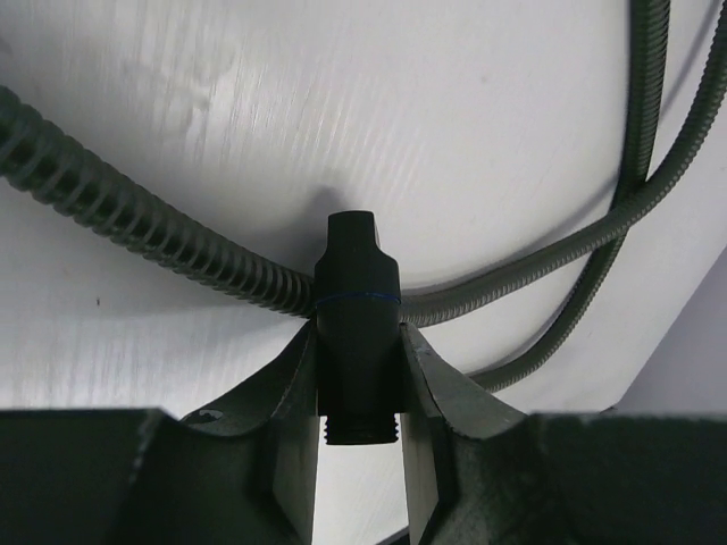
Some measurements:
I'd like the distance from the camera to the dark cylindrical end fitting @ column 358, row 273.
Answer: It's about 10.4 centimeters away.
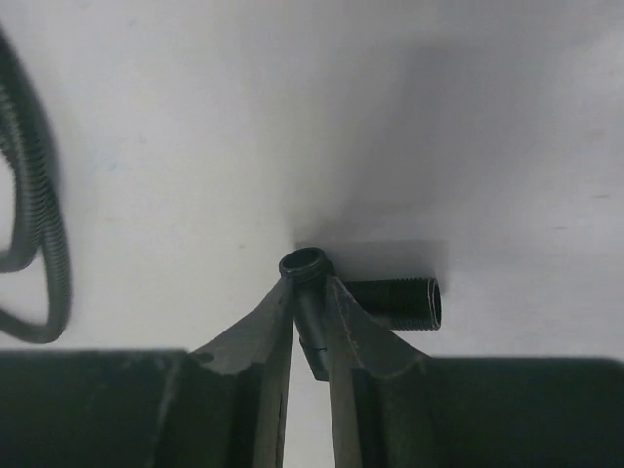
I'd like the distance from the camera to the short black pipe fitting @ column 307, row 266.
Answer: It's about 13.9 centimeters away.
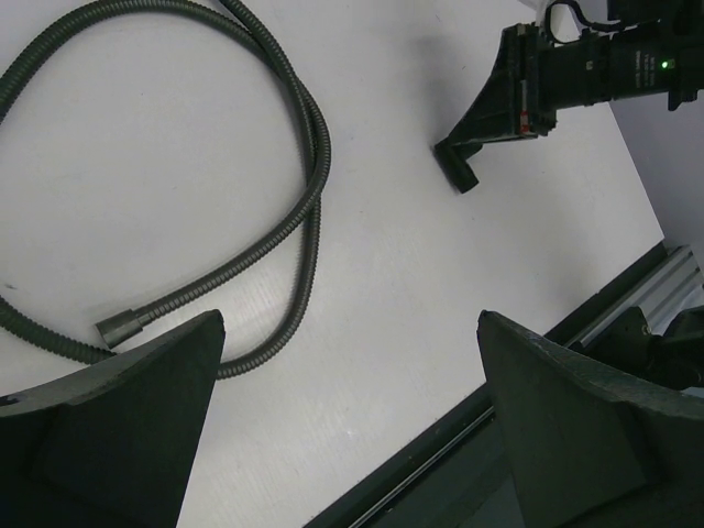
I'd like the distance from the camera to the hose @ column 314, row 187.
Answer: It's about 39.2 centimeters away.
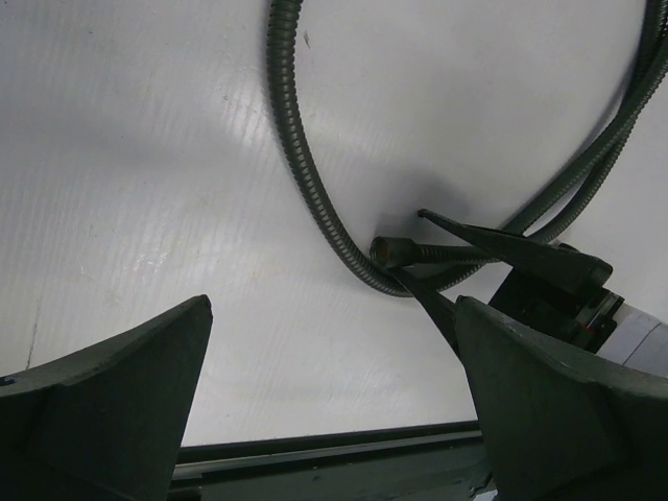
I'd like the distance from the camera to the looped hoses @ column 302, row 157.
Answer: It's about 21.8 centimeters away.
